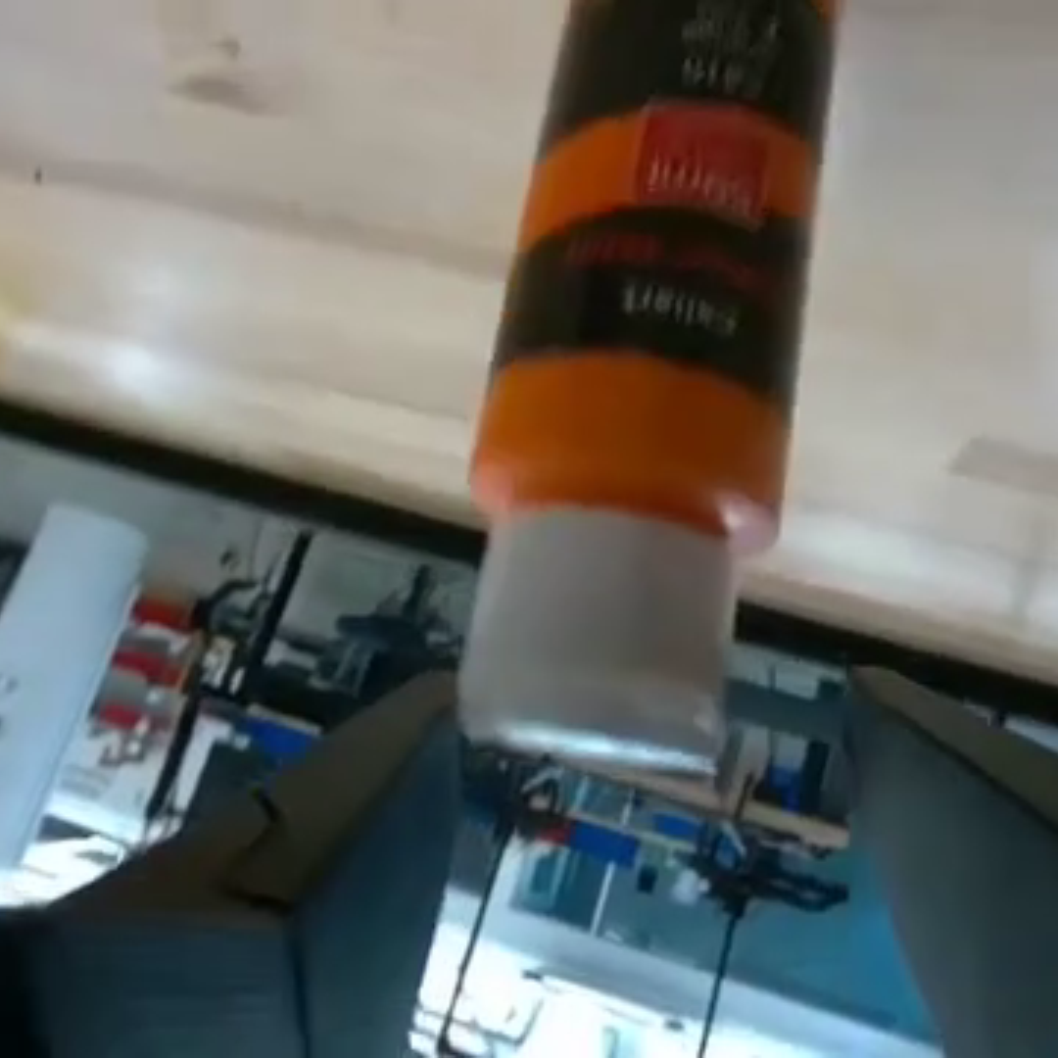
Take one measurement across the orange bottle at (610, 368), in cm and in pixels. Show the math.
Actual span ≈ 3.0 cm
Endpoints: (497, 355), (792, 389)
Span in the image = √((792 − 497)² + (389 − 355)²) = 297 px
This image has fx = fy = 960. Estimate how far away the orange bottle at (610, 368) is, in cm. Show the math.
Depth = focal length × actual span ÷ span in the image = 960 × 3.0 ÷ 297 = 9.7 cm
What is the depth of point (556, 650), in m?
0.088
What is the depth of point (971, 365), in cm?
19.2
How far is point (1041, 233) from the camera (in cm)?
15.1
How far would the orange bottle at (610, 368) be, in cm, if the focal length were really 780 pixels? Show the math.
Depth = focal length × actual span ÷ span in the image = 780 × 3.0 ÷ 297 = 7.9 cm
